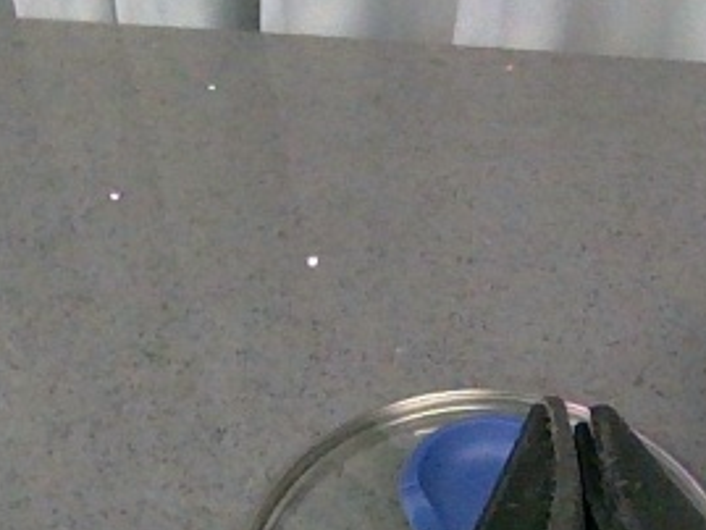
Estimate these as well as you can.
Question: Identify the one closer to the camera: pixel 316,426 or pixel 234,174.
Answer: Pixel 316,426

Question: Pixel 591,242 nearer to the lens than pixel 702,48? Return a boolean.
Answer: True

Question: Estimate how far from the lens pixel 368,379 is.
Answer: Around 43.2 centimetres

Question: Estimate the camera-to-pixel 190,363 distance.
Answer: Around 44.8 centimetres

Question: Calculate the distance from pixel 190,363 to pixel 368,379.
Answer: Around 7.6 centimetres

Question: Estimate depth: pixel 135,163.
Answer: Around 58.2 centimetres

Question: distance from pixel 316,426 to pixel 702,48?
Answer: Around 38.7 centimetres

